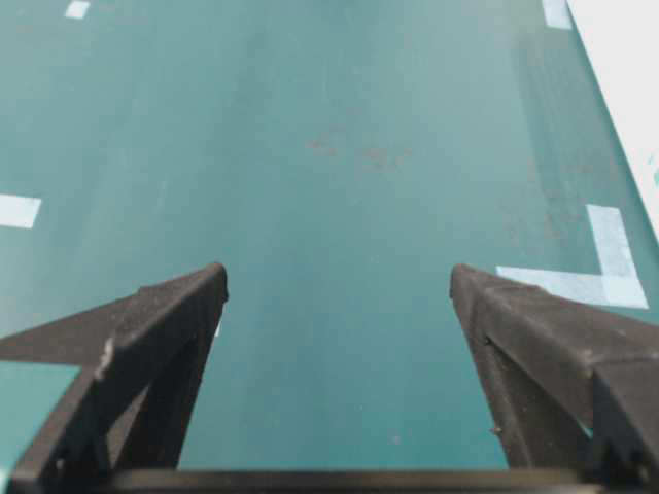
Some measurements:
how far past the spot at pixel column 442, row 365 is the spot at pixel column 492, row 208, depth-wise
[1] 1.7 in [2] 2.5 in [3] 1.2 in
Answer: [2]
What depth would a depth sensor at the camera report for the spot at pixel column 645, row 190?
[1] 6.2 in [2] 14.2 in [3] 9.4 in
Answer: [2]
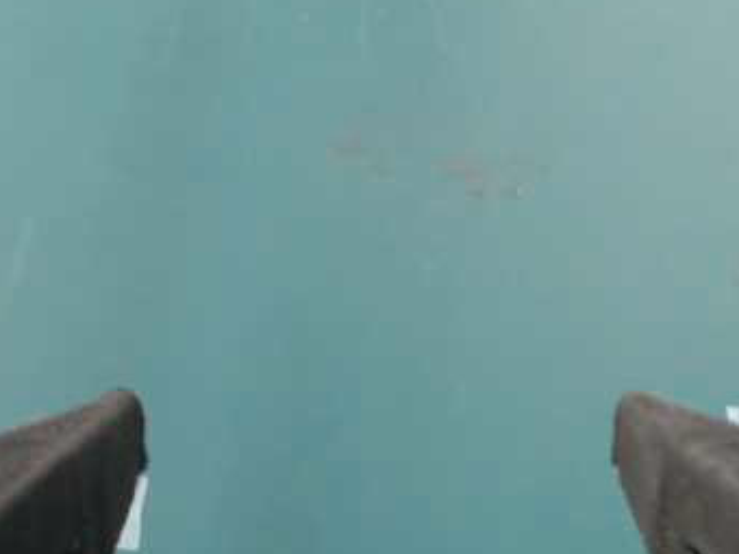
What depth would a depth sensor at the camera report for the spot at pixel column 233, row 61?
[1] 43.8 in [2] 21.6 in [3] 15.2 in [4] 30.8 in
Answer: [3]
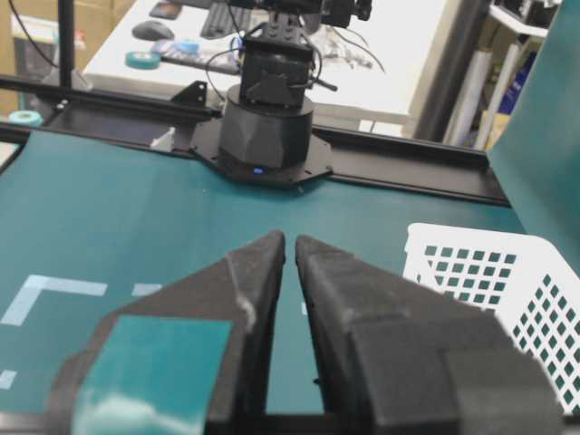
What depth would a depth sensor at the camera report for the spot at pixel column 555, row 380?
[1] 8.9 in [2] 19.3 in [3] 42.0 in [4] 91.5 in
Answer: [2]
